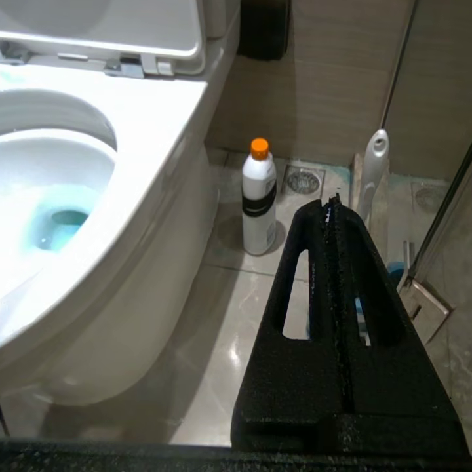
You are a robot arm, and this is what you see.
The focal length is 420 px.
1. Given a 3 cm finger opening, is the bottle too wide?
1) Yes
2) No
1) Yes
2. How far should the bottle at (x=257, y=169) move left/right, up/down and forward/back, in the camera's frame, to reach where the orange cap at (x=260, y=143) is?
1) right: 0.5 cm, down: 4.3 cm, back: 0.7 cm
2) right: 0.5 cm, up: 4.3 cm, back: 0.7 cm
2) right: 0.5 cm, up: 4.3 cm, back: 0.7 cm
